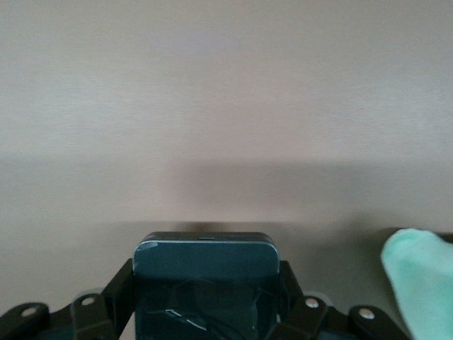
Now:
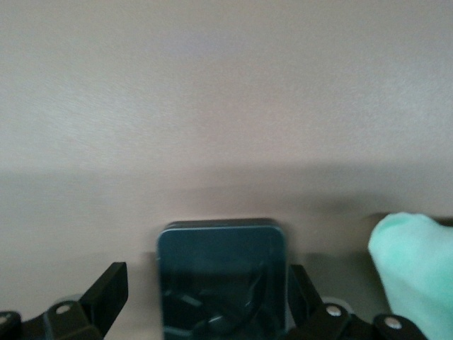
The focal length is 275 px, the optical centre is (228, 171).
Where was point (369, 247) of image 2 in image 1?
[381, 256]
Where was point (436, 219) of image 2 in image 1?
[441, 235]
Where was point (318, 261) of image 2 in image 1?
[337, 266]
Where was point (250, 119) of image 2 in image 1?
[287, 142]
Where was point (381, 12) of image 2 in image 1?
[404, 56]
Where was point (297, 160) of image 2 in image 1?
[325, 180]
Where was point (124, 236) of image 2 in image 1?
hidden
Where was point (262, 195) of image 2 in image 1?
[294, 208]
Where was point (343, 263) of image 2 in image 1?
[358, 269]
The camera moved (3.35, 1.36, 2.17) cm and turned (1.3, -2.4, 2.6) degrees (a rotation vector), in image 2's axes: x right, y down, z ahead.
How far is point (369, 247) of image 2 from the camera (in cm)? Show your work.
Same point in image 1: (381, 256)
Lens distortion: small
Corrected for the turn = (381, 256) rotated by (-1.3, 2.4, -2.6) degrees = (402, 258)
Shift in x = 402 - 369 = 33 px
Pixels from centre = 402 - 228 = 174 px
Depth = (focal length × move right - pixels from centre × move ahead) / shift = (275 × 3.35 - 174 × 2.17) / 33 = (921.25 - 377.58) / 33 = 543.67 / 33 = 16.5 cm
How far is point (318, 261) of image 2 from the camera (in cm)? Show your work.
Same point in image 1: (337, 266)
Lens distortion: small
Corrected for the turn = (337, 266) rotated by (-1.3, 2.4, -2.6) degrees = (356, 269)
Shift in x = 356 - 318 = 38 px
Pixels from centre = 356 - 228 = 128 px
Depth = (focal length × move right - pixels from centre × move ahead) / shift = (275 × 3.35 - 128 × 2.17) / 38 = (921.25 - 277.76) / 38 = 643.49 / 38 = 16.9 cm
